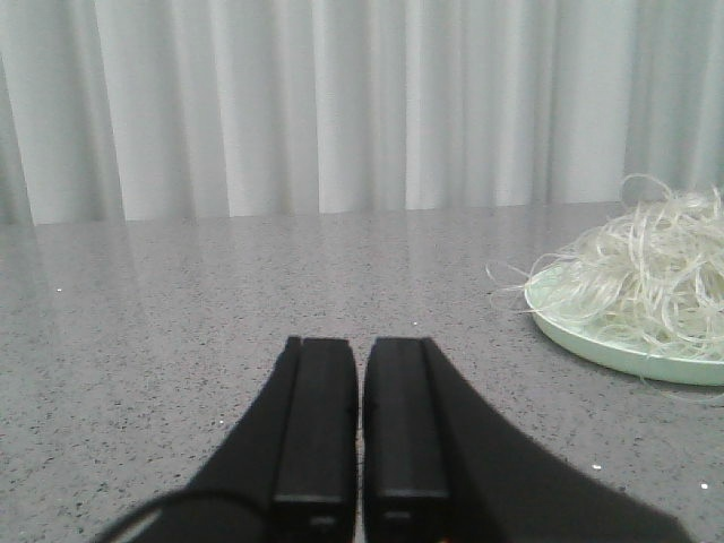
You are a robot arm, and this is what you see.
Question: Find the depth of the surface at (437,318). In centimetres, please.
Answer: 43 cm

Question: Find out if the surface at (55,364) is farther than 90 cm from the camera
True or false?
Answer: false

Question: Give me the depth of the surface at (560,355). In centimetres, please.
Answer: 36 cm

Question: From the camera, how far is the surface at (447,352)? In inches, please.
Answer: 15 in

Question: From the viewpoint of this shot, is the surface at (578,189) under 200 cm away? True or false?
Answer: true

